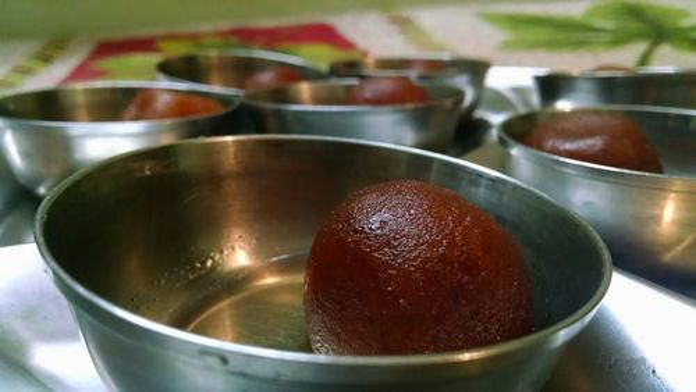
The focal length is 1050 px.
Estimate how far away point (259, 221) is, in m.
0.257
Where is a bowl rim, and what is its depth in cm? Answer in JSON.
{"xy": [305, 356], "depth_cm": 15.9}
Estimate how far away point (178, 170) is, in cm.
24.3
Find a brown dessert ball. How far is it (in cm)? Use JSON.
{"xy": [414, 274], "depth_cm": 19.0}
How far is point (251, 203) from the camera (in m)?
0.256
